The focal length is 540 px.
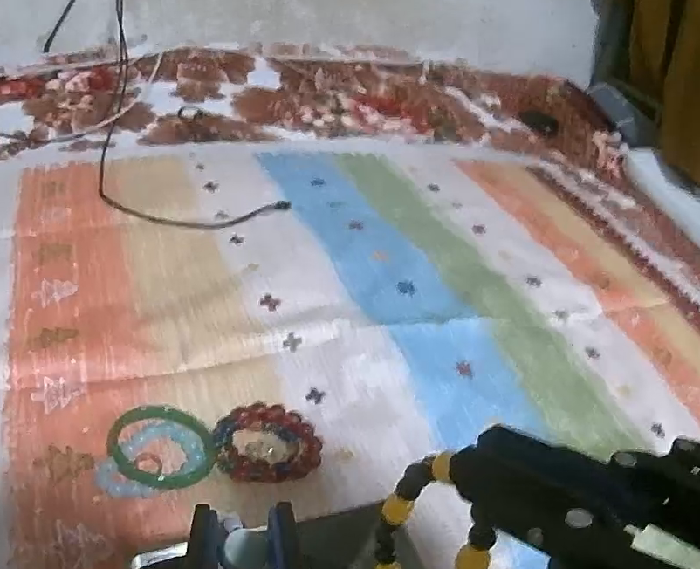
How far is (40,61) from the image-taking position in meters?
0.84

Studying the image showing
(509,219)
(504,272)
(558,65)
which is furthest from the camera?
(558,65)

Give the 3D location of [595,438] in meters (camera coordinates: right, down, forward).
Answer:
(0.228, 0.125, 0.437)

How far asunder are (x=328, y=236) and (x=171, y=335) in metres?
0.23

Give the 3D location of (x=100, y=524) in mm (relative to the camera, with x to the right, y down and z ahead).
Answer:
(-146, 141, 270)

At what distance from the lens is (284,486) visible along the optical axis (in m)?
0.33

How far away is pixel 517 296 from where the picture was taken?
1.931ft

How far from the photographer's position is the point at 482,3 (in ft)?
3.71

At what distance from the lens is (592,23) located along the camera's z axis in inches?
49.29

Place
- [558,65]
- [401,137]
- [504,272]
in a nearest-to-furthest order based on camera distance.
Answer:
[504,272], [401,137], [558,65]

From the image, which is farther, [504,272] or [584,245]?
[584,245]

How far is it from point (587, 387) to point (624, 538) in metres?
0.42

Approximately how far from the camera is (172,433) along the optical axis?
1.131ft

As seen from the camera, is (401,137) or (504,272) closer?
(504,272)

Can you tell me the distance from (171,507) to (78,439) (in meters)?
0.08

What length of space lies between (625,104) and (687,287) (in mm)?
687

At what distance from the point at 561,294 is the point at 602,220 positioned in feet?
1.15

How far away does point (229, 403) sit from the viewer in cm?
37.8

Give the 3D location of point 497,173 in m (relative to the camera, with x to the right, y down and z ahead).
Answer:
(0.261, -0.199, 0.907)

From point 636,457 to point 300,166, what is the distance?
654 millimetres

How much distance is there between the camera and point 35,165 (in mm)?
617

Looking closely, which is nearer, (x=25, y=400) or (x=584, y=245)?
(x=25, y=400)

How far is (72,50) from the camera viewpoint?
0.87 meters
